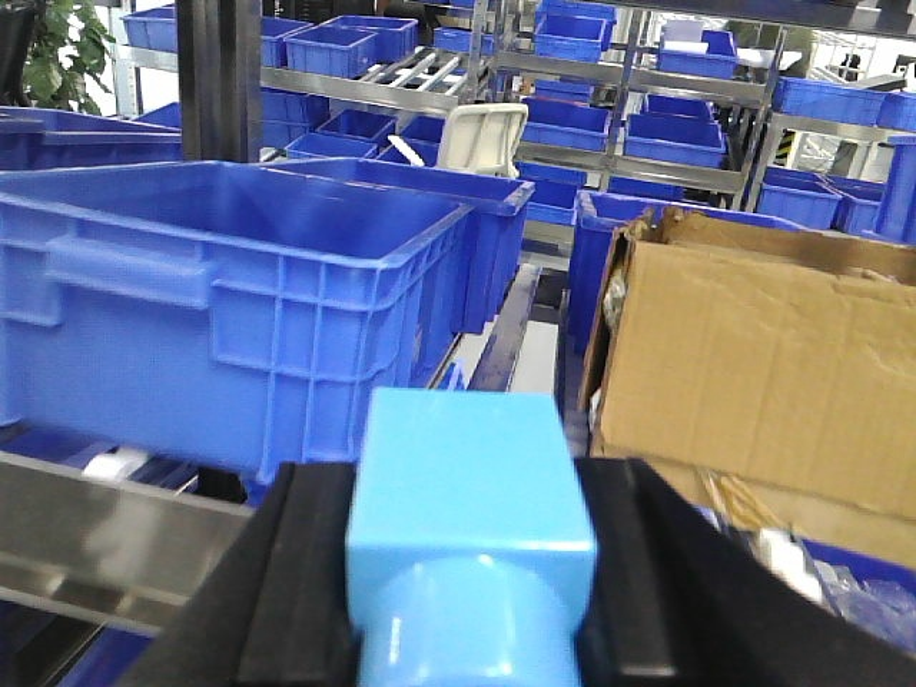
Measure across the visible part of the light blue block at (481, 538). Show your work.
Physical span ≈ 2.9 cm
Edges: (348, 538), (593, 538)
Apparent span = 593 − 348 = 245 px
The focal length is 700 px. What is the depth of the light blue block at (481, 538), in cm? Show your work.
Depth = focal length × physical span / apparent span = 700 × 2.9 / 245 = 8.3 cm
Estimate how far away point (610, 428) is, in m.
0.525
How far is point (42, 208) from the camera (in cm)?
43.1
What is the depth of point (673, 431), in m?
0.513
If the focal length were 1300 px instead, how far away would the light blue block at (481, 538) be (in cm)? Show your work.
Depth = focal length × physical span / apparent span = 1300 × 2.9 / 245 = 15.4 cm
